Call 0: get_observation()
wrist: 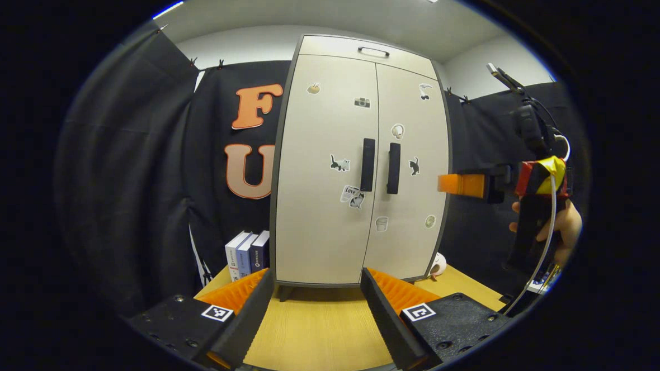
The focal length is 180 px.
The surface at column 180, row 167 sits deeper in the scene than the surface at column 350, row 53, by 0.32 meters.
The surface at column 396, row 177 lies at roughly 0.45 meters from the camera.
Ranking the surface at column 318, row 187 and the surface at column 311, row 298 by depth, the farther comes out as the surface at column 311, row 298.
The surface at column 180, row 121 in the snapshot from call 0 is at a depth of 0.72 meters.
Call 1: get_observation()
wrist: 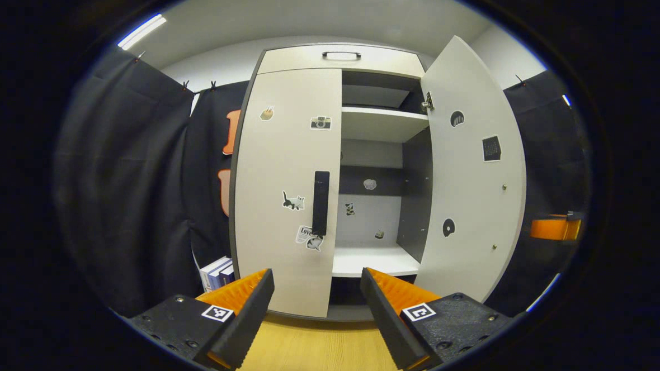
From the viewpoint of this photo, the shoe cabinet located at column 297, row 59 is 0.41 meters away.
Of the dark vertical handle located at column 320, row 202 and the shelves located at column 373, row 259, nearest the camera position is the dark vertical handle.
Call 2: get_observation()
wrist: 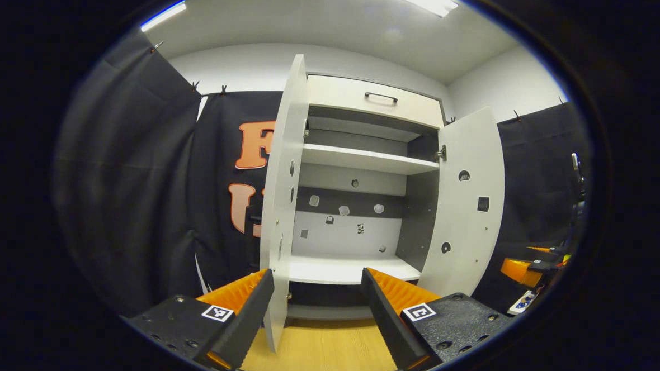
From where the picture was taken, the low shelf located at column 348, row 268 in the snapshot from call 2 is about 0.61 meters away.
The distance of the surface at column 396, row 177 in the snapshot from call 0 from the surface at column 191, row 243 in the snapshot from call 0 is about 1.21 meters.
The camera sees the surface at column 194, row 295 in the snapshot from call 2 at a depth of 0.71 meters.
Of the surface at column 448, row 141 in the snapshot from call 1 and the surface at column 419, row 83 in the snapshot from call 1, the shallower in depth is the surface at column 448, row 141 in the snapshot from call 1.
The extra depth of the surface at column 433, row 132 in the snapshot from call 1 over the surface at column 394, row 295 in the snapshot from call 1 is 0.29 meters.
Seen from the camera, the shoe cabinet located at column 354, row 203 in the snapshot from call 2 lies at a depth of 0.79 meters.
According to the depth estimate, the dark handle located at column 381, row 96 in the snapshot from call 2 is 0.53 meters from the camera.
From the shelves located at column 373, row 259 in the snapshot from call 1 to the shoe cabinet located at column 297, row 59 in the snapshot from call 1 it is 0.75 meters.
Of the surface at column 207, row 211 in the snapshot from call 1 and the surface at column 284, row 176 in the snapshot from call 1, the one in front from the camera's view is the surface at column 284, row 176 in the snapshot from call 1.
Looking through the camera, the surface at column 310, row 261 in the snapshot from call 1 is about 0.40 meters away.
